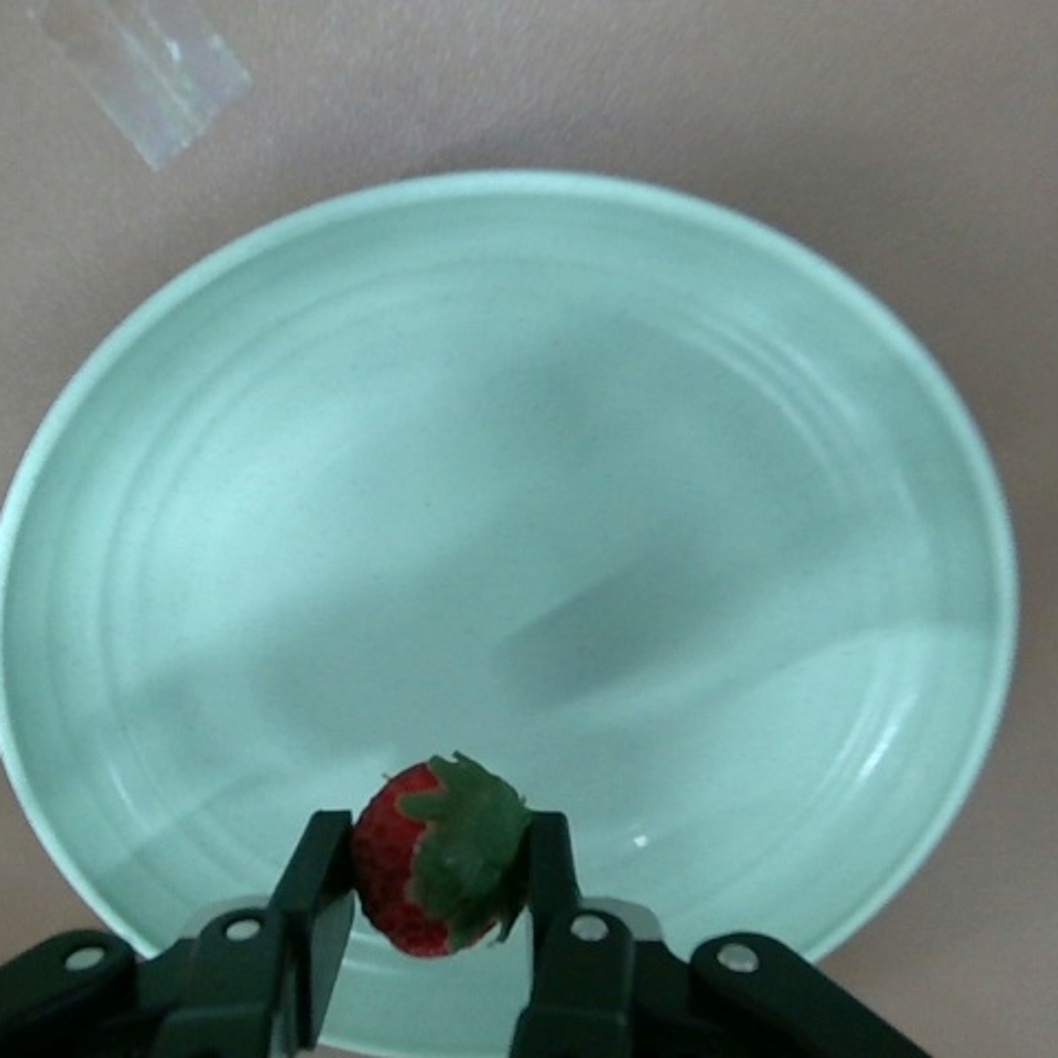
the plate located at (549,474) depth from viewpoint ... 173 mm
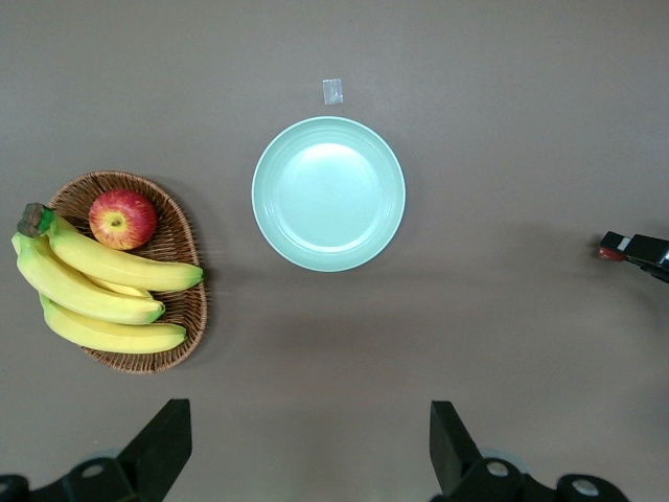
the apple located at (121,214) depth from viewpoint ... 490 mm
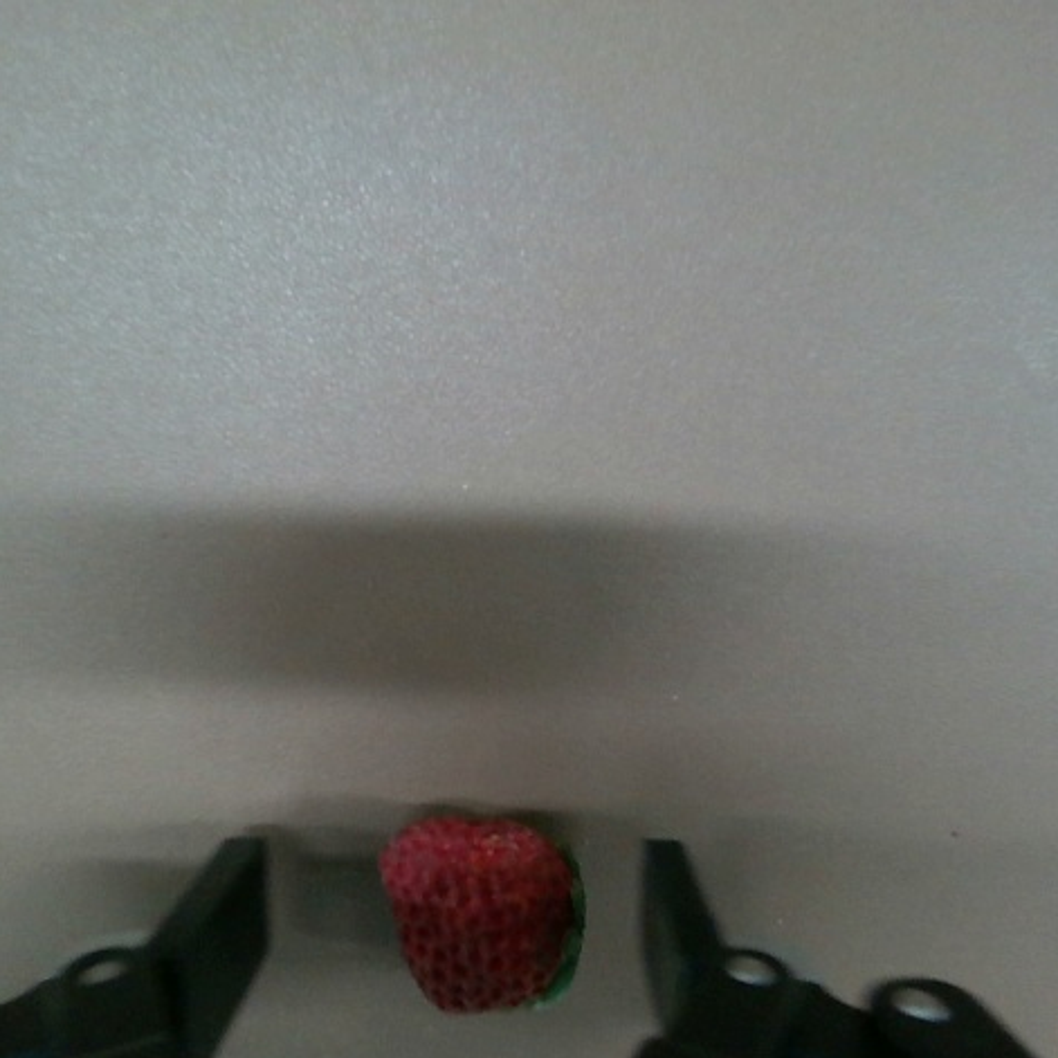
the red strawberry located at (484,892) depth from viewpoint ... 143 mm
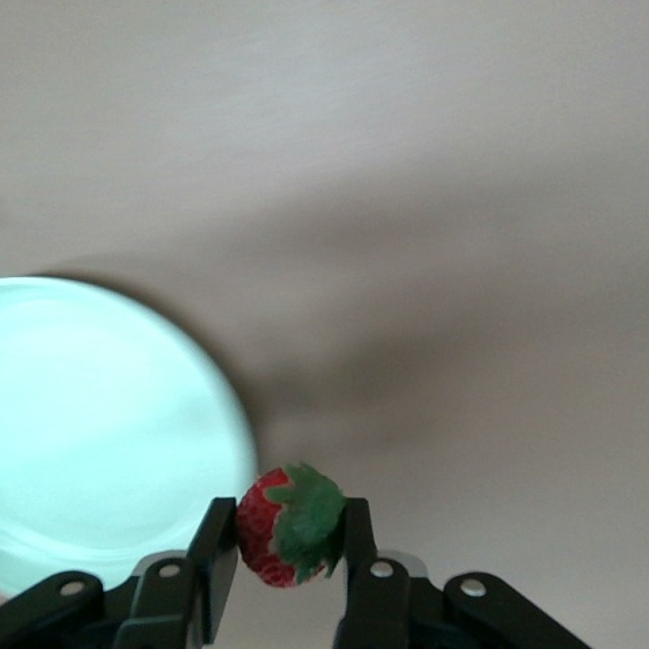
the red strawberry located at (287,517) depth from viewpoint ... 143 mm
